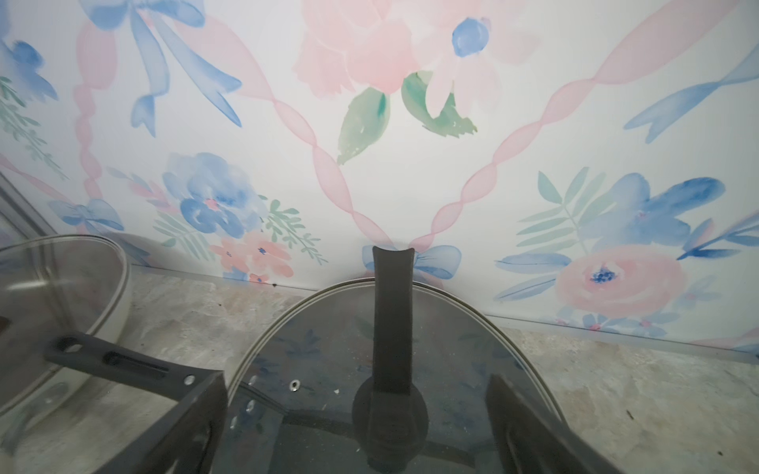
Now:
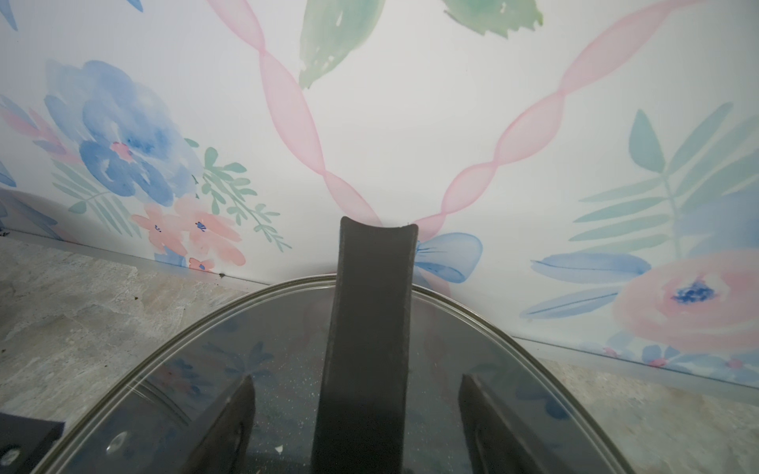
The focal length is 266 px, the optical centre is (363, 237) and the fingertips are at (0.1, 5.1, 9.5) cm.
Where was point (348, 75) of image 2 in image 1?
[367, 157]
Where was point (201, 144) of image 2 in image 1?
[268, 198]
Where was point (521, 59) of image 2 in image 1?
[467, 148]
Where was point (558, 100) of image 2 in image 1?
[493, 167]
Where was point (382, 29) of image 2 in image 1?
[387, 134]
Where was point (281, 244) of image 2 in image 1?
[320, 260]
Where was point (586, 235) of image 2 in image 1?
[526, 242]
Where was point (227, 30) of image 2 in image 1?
[293, 135]
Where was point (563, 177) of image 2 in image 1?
[504, 208]
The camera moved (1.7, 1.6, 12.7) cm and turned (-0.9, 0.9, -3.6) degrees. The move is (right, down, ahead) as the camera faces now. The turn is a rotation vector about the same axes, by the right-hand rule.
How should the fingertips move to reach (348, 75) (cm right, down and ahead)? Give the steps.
Same point in image 1: (367, 157)
Lens distortion: small
Corrected for the turn = (367, 157) rotated by (0.9, -0.9, 3.6) degrees = (368, 153)
Disparity in y = 153 - 75 = 78 px
Pixels from centre = 153 - 237 = -84 px
Depth = (focal length · move down - pixels from centre · move ahead) / disparity = (266 · 1.6 - (-84) · 12.7) / 78 = (425.6 - (-1066.8)) / 78 = 1492.4 / 78 = 19.1 cm
Right of the camera ≈ -1.0 cm
Down from the camera ≈ -10.8 cm
Offset = (right, down, depth) - fingertips = (-1.0, -10.8, 19.1) - (0.1, 5.1, 9.5) = (-1.1, -15.9, 9.6) cm
Is that point where the fingertips would close? no
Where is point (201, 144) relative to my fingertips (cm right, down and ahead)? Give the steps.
Same point in image 1: (268, 198)
Lens distortion: small
Corrected for the turn = (268, 198) rotated by (0.9, -0.9, 3.6) degrees = (266, 187)
Disparity in x = 266 - 201 = 65 px
Pixels from centre = 266 - 363 = -97 px
Depth = (focal length · move right - pixels from centre · move ahead) / disparity = (266 · 1.7 - (-97) · 12.7) / 65 = (452.2 - (-1231.9)) / 65 = 1684.1 / 65 = 25.9 cm
Right of the camera ≈ -15.8 cm
Down from the camera ≈ -8.4 cm
Offset = (right, down, depth) - fingertips = (-15.8, -8.4, 25.9) - (0.1, 5.1, 9.5) = (-15.9, -13.5, 16.4) cm
Is that point where the fingertips would close? no
